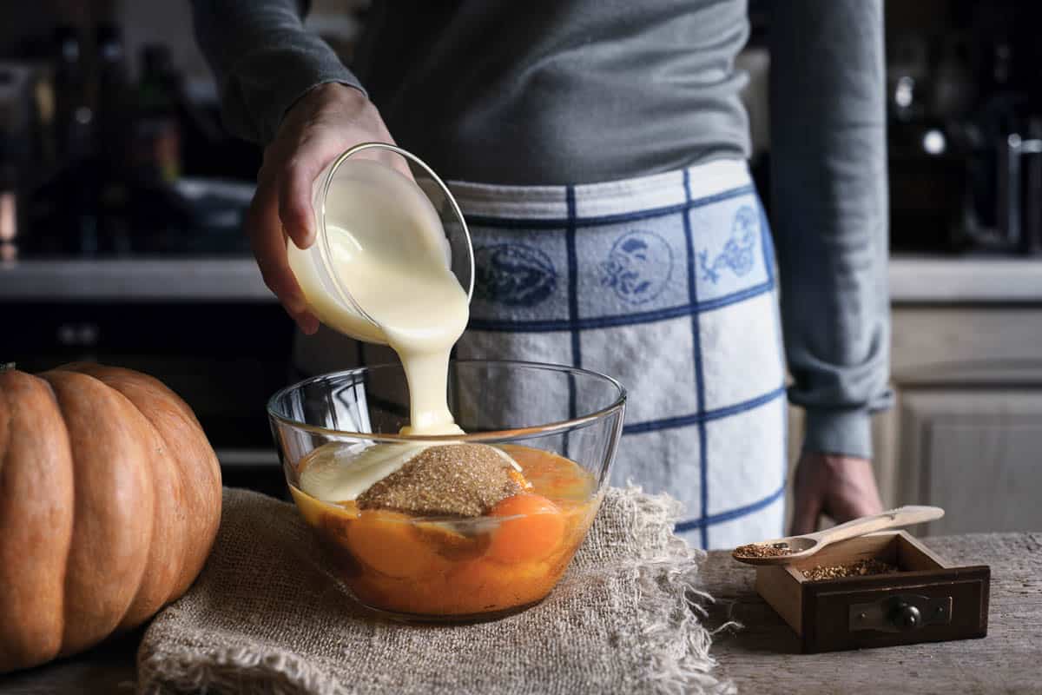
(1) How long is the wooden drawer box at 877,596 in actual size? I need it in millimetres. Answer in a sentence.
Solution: The span of the wooden drawer box at 877,596 along its longest direction is 138mm.
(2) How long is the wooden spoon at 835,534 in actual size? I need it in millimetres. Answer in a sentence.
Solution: The span of the wooden spoon at 835,534 along its longest direction is 135mm.
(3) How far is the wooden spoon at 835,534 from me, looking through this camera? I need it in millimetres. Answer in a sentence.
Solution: Along the camera's viewing axis, the wooden spoon at 835,534 is 1020mm out.
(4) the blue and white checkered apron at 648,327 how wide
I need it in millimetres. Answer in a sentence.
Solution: The breadth of the blue and white checkered apron at 648,327 is about 405mm.
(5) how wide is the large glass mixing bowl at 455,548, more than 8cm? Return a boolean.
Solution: true
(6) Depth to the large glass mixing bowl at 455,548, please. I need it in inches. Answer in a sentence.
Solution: Relative to the camera, the large glass mixing bowl at 455,548 sits at a depth of 38.1in.
